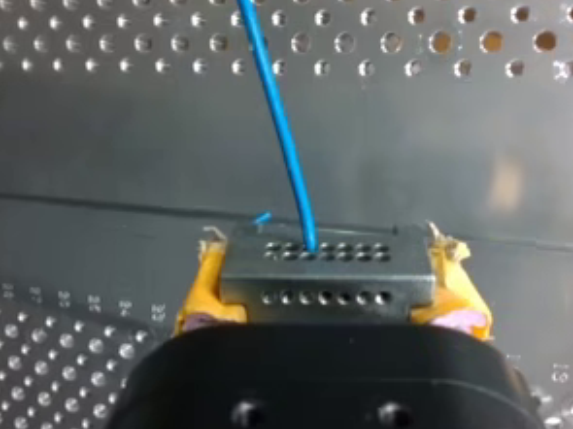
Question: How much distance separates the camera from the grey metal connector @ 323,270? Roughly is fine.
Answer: 0.12 meters.

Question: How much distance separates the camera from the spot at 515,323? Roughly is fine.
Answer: 0.25 meters.

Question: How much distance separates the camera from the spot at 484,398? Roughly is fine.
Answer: 0.08 meters.

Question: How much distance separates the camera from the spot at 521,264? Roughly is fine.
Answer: 0.25 meters.

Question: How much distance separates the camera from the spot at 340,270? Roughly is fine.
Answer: 0.12 meters.

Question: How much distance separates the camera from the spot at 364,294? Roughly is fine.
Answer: 0.12 meters.

